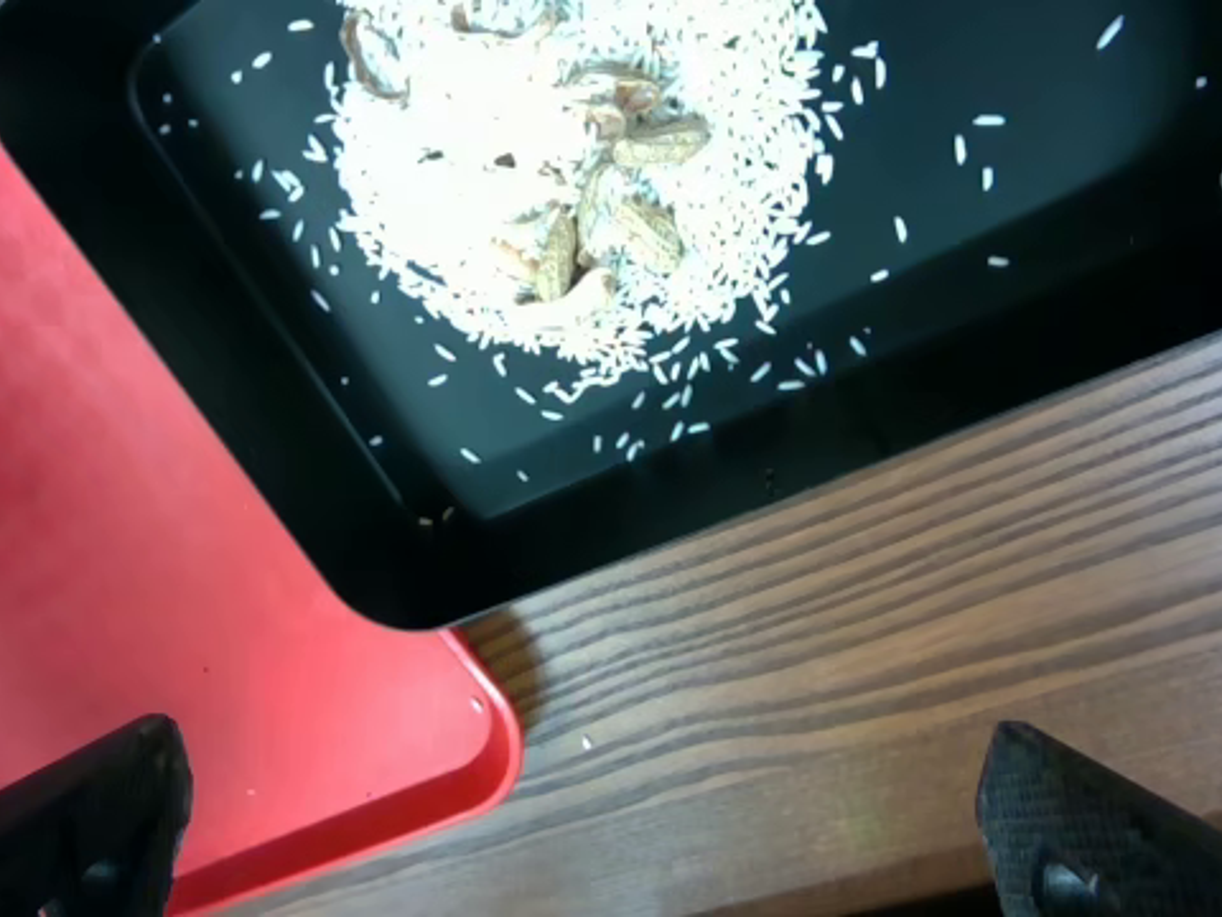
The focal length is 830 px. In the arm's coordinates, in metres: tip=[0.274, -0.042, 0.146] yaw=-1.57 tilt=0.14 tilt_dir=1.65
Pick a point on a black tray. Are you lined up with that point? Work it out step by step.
Black tray: pixel (1154, 255)
Where the gripper would land: (663, 349)
Error right in the picture ≈ 0.120 m
Error up in the picture ≈ 0.032 m
Picture right, in the arm's axes = (cos(yaw), sin(yaw)) = (cos(-1.57), sin(-1.57)) = (0.001, -1.000)
Picture up, in the arm's axes = (-sin(yaw), cos(yaw)) = (1.000, 0.001)
Move = error right × picture right + error up × picture up = 0.120 × (0.001, -1.000) + 0.032 × (1.000, 0.001) = (0.032, -0.120) m
New position = tip + move = (0.274, -0.042) + (0.032, -0.120) = (0.306, -0.162) m
Distance to move = √(0.032² + (-0.120)²) = 0.124 m
Lined up (within 0.02 m)? 0.124 ≥ 0.02, so no
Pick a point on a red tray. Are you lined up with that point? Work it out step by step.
Red tray: pixel (49, 582)
Where the gripper would land: (663, 349)
Error right in the picture ≈ -0.229 m
Error up in the picture ≈ -0.107 m
Picture right, in the arm's axes = (cos(yaw), sin(yaw)) = (cos(-1.57), sin(-1.57)) = (0.001, -1.000)
Picture up, in the arm's axes = (-sin(yaw), cos(yaw)) = (1.000, 0.001)
Move = error right × picture right + error up × picture up = -0.229 × (0.001, -1.000) + (-0.107) × (1.000, 0.001) = (-0.107, 0.229) m
New position = tip + move = (0.274, -0.042) + (-0.107, 0.229) = (0.167, 0.187) m
Distance to move = √((-0.107)² + 0.229²) = 0.253 m
Lined up (within 0.02 m)? 0.253 ≥ 0.02, so no
